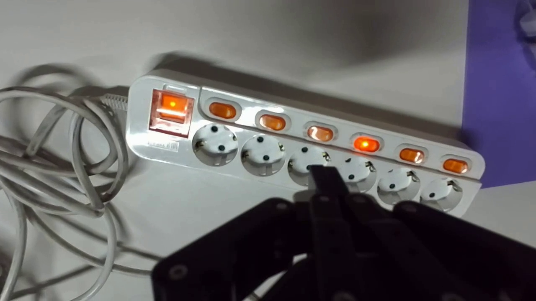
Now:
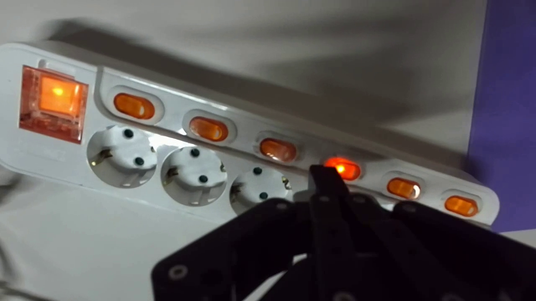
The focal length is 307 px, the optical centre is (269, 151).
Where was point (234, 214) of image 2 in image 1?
[291, 180]
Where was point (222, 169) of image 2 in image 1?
[281, 150]
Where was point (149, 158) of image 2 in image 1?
[229, 145]
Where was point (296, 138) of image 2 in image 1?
[333, 125]
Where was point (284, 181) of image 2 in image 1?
[324, 156]
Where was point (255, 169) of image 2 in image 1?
[303, 149]
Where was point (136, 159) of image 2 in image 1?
[219, 147]
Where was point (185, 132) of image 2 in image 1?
[256, 125]
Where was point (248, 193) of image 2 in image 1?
[298, 166]
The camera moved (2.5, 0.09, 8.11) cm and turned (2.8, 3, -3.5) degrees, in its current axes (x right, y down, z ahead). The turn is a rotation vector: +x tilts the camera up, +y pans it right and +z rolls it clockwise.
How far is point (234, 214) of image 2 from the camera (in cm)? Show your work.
Same point in image 1: (291, 180)
Lens distortion: small
Corrected for the turn = (291, 180) rotated by (-2.8, -3, 3.5) degrees = (273, 196)
Parallax in x = 273 - 234 = 39 px
Pixels from centre = 273 - 269 = 4 px
Depth = (focal length * move right - pixels from centre * move ahead) / parallax = (307 * 2.5 - 4 * 8.11) / 39 = (767.5 - 32.44) / 39 = 735.06 / 39 = 18.8 cm
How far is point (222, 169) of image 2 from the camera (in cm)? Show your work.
Same point in image 1: (281, 150)
Lens distortion: small
Corrected for the turn = (281, 150) rotated by (-2.8, -3, 3.5) degrees = (265, 165)
Parallax in x = 265 - 222 = 43 px
Pixels from centre = 265 - 269 = -4 px
Depth = (focal length * move right - pixels from centre * move ahead) / parallax = (307 * 2.5 - (-4) * 8.11) / 43 = (767.5 - (-32.44)) / 43 = 799.94 / 43 = 18.6 cm
